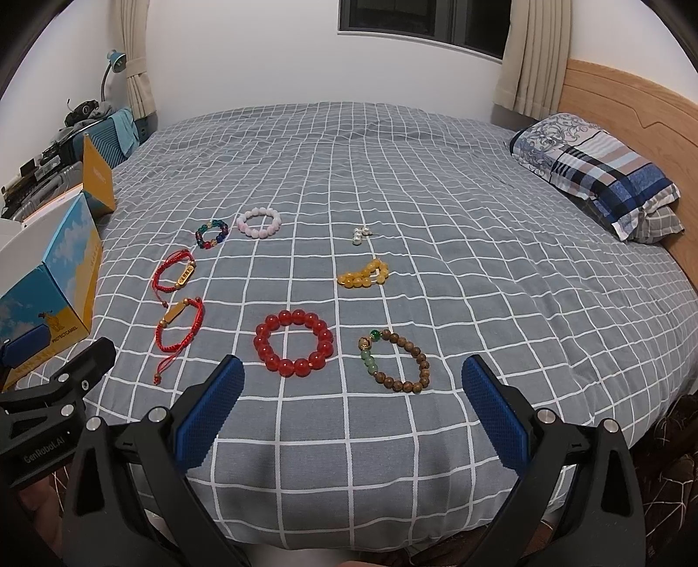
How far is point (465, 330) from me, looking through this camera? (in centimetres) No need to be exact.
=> 26 cm
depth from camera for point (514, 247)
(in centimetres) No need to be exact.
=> 36 cm
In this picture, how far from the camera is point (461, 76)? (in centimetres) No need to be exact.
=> 91 cm
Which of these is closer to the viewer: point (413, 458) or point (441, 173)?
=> Point (413, 458)
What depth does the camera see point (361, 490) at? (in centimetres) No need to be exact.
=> 14 cm
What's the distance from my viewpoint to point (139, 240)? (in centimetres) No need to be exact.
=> 33 cm
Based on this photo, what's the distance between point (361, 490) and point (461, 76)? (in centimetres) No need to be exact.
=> 145 cm
